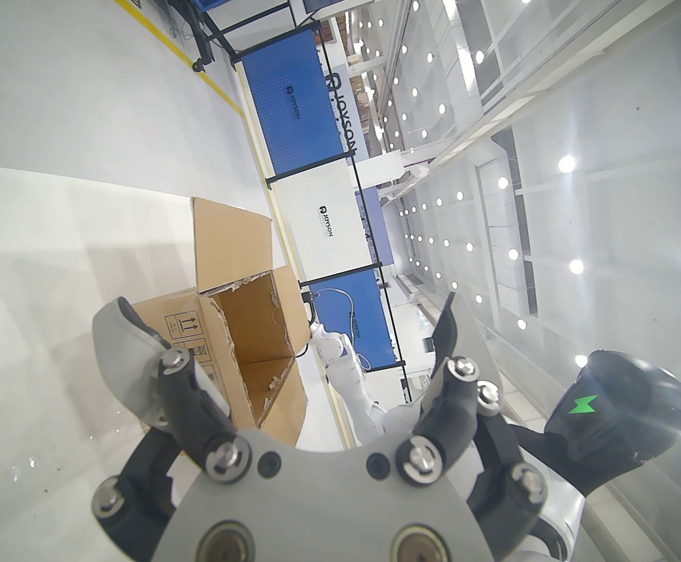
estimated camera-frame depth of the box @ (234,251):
0.4 m.
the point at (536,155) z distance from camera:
4.1 m.
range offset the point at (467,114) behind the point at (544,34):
1.5 m.
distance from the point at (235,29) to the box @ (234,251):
3.3 m.
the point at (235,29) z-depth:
2.4 m.
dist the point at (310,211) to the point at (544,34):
4.2 m.
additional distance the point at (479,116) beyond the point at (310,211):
1.4 m.
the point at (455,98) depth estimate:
4.7 m.
